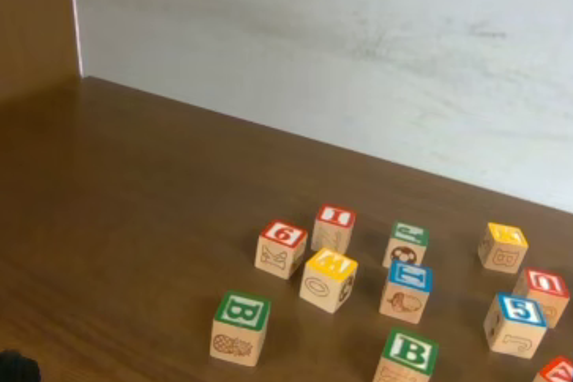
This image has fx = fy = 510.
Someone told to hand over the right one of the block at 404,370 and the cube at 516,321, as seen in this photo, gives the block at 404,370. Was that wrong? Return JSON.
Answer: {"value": "yes"}
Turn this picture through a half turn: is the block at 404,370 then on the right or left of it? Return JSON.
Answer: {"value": "left"}
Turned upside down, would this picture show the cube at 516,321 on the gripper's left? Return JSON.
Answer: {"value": "yes"}
